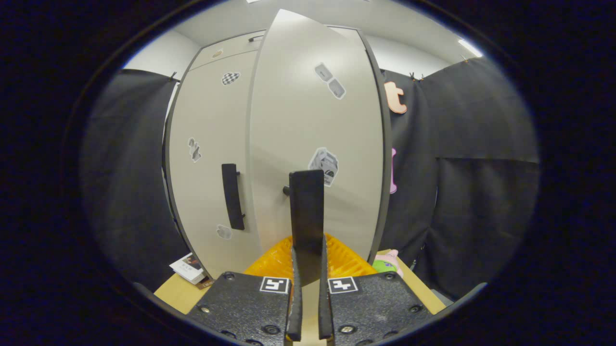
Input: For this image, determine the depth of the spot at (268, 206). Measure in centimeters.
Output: 29.4 cm
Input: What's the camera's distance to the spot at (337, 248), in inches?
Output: 4.3 in
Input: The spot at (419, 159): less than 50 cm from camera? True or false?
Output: False
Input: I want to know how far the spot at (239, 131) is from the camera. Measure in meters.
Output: 0.277 m
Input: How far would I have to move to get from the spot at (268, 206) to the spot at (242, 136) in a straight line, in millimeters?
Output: 168 mm
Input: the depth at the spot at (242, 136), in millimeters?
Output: 279 mm
